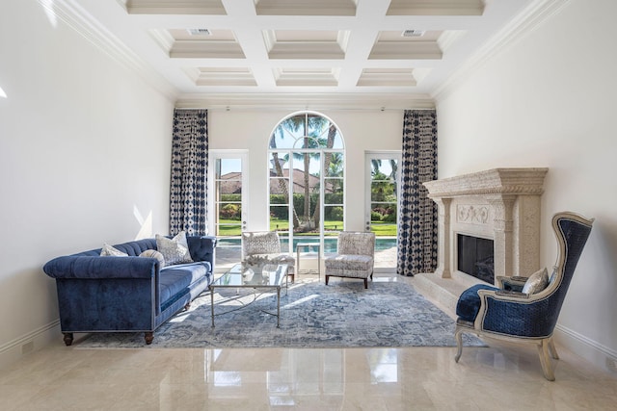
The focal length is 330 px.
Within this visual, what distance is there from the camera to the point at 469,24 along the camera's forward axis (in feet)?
12.2

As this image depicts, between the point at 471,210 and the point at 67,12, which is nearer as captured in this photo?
the point at 67,12

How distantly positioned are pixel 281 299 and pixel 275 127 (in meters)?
3.28

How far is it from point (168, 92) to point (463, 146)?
195 inches

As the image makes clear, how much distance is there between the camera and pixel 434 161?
240 inches

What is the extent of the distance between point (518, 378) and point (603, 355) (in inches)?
30.9

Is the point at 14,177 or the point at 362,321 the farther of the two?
the point at 362,321

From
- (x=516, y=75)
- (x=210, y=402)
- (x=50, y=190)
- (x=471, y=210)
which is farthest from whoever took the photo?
(x=471, y=210)

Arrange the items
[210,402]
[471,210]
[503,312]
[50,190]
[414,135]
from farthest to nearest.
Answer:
[414,135] → [471,210] → [50,190] → [503,312] → [210,402]

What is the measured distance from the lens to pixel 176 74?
5180 mm

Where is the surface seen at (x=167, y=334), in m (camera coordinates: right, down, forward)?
(-1.44, 1.32, 3.38)

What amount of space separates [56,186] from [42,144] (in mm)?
409

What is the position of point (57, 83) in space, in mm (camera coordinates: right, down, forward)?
(-2496, -1217, 3281)

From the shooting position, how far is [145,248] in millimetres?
4391

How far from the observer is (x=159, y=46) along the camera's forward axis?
4.32m

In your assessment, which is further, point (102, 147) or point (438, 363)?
point (102, 147)

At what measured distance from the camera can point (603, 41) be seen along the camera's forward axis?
2697 millimetres

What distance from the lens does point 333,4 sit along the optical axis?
3.58 meters

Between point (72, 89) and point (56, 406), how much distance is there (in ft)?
9.80

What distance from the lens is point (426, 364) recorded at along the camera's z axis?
2.76m

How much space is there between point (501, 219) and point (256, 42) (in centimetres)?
361

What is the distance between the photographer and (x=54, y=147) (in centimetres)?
323

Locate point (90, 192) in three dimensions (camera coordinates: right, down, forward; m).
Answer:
(-2.47, -0.15, 3.74)
